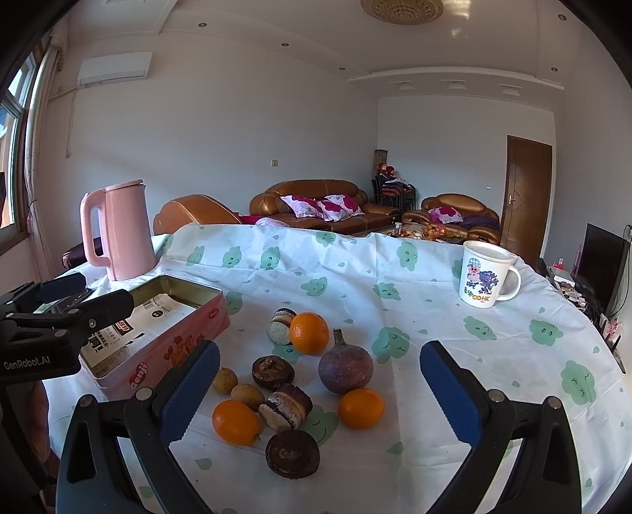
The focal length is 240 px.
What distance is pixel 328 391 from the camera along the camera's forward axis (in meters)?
0.211

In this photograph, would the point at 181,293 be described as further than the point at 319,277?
No

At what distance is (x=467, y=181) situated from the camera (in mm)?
3423

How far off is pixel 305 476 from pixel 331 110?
4201 millimetres

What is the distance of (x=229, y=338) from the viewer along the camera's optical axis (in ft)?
0.913

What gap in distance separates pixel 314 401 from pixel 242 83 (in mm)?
3232

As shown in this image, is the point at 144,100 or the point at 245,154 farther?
the point at 245,154

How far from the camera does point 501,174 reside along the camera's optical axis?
116.72 inches

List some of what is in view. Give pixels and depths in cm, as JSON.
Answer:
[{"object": "desk", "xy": [395, 284], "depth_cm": 42.6}, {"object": "big purple fruit", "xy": [345, 368], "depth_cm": 19.1}, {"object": "cartoon mug", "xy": [488, 278], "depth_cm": 32.4}]

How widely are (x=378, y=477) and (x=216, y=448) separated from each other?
12.6 cm

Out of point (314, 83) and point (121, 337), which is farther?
point (314, 83)

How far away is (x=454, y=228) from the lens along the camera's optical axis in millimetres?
2662

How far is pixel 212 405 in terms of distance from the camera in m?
0.183

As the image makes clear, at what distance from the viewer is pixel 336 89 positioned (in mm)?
3203

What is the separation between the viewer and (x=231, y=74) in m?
2.010

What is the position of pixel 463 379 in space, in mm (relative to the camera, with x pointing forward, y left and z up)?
(70, -52, -39)

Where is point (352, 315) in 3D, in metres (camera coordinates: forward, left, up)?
(0.337, -0.047, -0.060)

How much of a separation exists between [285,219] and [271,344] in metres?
2.225
